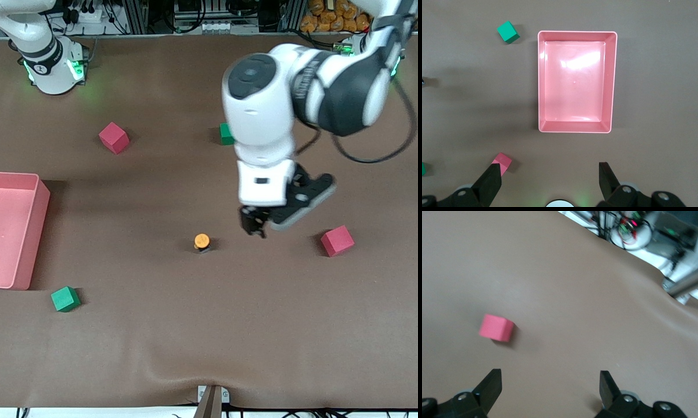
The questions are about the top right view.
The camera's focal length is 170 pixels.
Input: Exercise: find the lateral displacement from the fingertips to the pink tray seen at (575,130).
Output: Maybe 6.3 centimeters to the right.
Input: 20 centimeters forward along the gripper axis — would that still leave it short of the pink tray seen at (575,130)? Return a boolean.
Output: true
